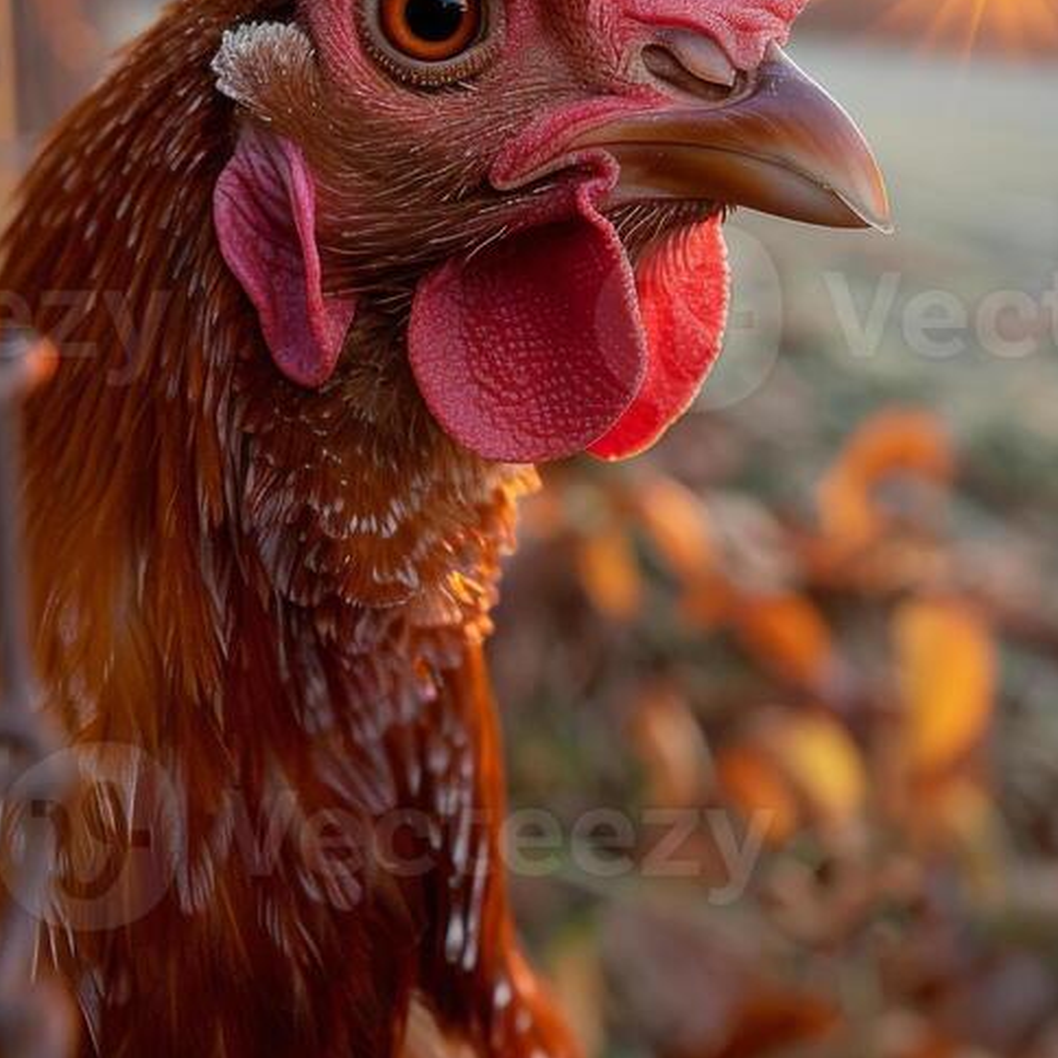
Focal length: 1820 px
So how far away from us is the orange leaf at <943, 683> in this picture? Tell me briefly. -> The estimated depth of the orange leaf at <943, 683> from the camera is 22.5 in.
